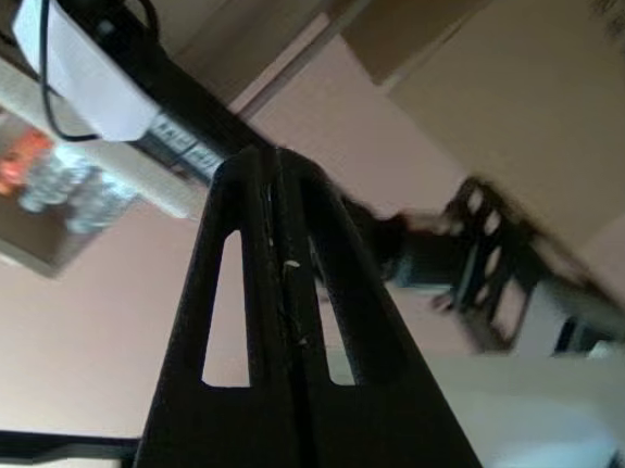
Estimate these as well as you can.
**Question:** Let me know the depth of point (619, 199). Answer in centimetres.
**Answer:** 114.8 cm, roughly.

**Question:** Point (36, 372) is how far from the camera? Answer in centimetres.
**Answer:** 166.1 cm from the camera.

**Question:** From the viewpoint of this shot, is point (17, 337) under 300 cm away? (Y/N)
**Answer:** Y

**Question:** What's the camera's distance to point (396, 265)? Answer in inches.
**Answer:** 28.0 in, roughly.

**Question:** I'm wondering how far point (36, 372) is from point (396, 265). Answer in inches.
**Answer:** Somewhere around 49.1 in.

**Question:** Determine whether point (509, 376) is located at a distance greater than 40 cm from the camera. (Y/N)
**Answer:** Y

